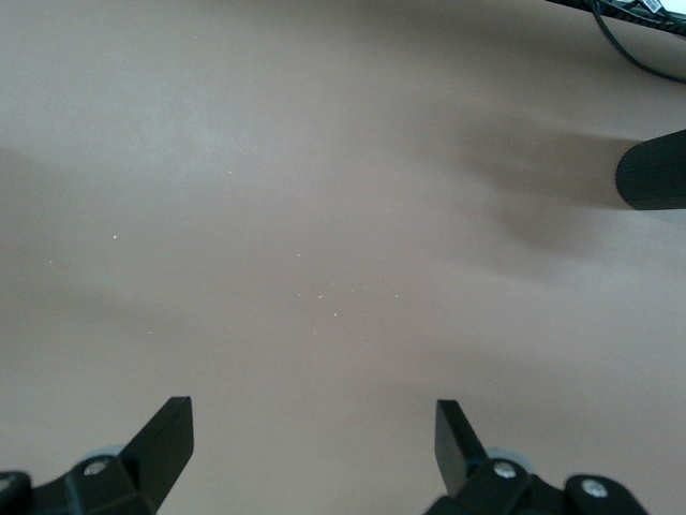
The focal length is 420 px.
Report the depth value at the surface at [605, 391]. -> 60.0 centimeters.
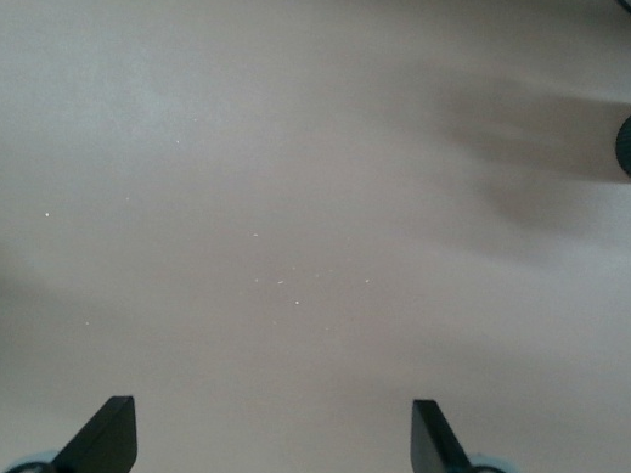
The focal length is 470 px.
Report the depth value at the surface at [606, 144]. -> 57.6 centimeters.
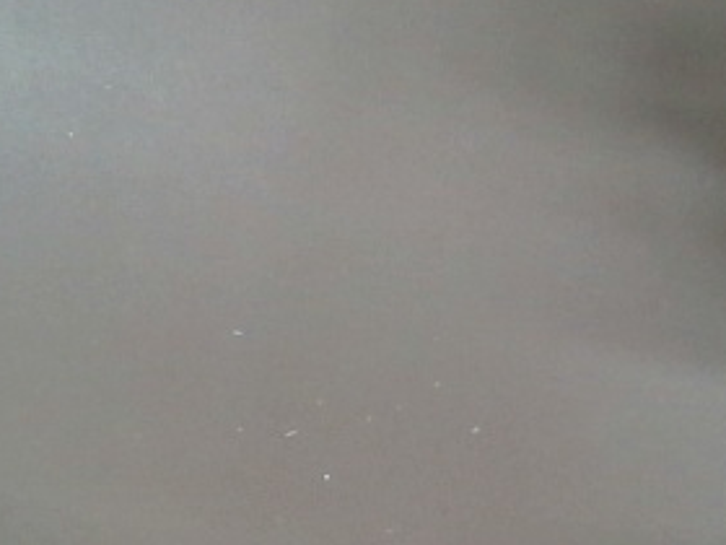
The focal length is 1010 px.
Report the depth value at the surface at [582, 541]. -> 58.7 centimeters.
